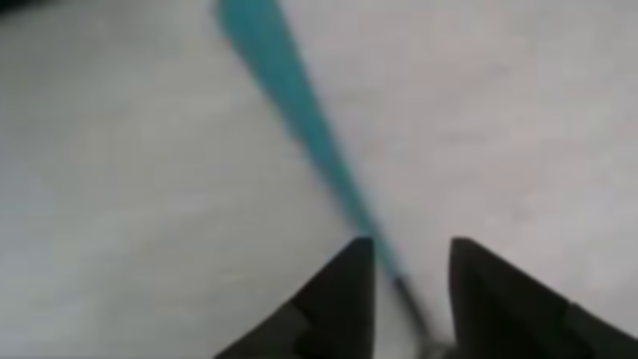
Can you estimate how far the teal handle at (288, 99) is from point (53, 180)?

~7.0 cm

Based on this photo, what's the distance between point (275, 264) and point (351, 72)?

~6.4 cm

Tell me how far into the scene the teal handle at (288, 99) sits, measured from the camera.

~16.0 cm

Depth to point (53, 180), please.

~15.0 cm

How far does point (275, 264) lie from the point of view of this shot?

~15.3 cm

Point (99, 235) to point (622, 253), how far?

~16.5 cm

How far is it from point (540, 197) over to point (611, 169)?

~3.0 cm

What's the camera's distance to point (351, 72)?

~16.4 cm

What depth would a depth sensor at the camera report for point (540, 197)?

~16.5 cm

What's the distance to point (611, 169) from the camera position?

~16.9 cm

